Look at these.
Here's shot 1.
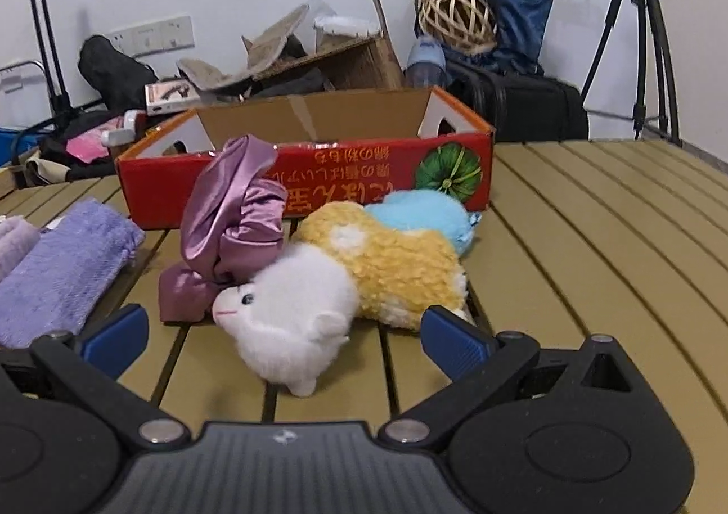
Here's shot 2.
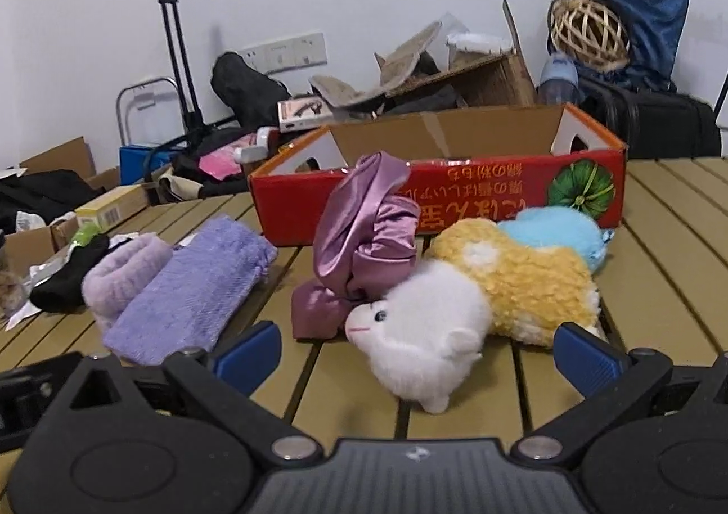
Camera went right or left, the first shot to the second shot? Left.
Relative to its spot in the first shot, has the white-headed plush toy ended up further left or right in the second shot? Right.
